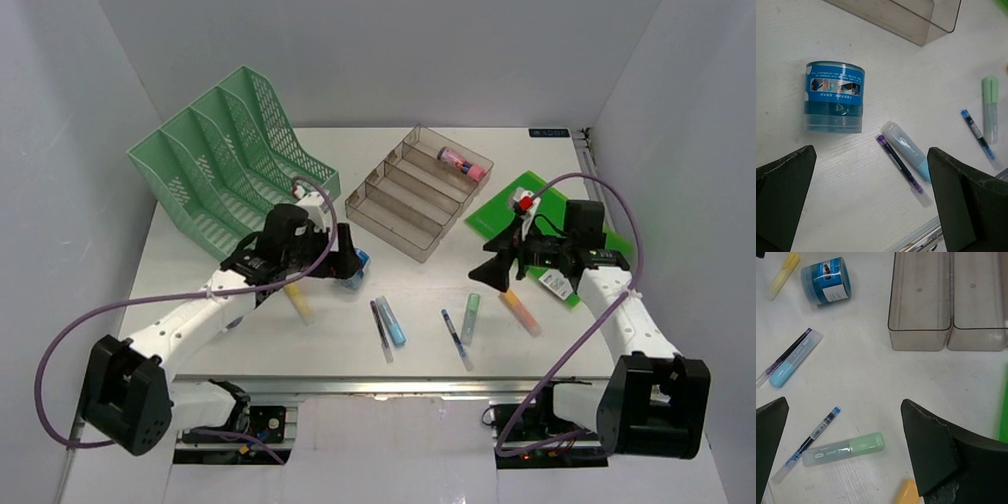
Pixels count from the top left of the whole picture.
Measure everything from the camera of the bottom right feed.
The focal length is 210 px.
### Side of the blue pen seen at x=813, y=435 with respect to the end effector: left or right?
Left

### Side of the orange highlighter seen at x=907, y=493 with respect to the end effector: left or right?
Right

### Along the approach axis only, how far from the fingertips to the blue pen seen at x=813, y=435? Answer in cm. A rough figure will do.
~5 cm

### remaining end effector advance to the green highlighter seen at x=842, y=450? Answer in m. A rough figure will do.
~0.02 m

